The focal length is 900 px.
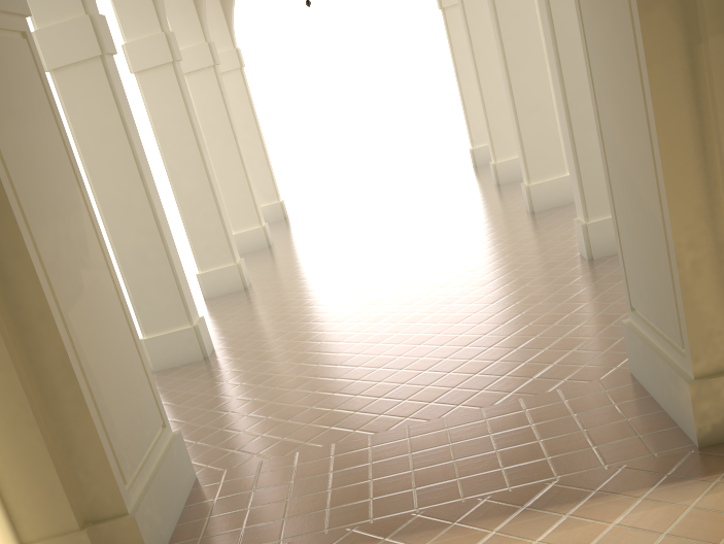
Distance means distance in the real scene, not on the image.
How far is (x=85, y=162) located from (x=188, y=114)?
3.91 metres

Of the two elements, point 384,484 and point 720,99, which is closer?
point 720,99

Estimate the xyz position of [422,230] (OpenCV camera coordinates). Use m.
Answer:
(1.02, -0.68, 15.42)

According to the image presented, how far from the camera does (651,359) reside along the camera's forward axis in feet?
20.2

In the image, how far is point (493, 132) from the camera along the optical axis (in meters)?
17.9

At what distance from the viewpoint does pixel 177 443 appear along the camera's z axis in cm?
685

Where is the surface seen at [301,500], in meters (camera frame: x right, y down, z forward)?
(-0.42, 1.59, 6.15)

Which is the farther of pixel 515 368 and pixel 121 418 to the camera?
pixel 515 368

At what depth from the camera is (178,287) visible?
10.7 m

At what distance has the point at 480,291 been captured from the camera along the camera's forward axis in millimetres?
10479

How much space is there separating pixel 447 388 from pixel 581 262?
143 inches

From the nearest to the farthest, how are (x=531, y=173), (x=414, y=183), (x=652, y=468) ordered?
(x=652, y=468), (x=531, y=173), (x=414, y=183)

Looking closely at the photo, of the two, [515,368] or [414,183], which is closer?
[515,368]

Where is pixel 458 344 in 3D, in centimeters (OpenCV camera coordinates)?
(93, 70, 871)

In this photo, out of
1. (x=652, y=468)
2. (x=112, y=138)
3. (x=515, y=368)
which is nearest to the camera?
(x=652, y=468)

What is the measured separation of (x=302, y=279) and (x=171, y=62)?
3.75m

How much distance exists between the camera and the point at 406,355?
8.80m

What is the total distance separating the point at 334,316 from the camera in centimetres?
1114

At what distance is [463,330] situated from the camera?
360 inches

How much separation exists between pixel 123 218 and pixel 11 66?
4.70 meters

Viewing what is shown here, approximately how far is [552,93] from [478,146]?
25.4 feet

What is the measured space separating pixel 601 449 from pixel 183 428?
13.8 feet

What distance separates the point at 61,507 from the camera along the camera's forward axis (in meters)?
5.49
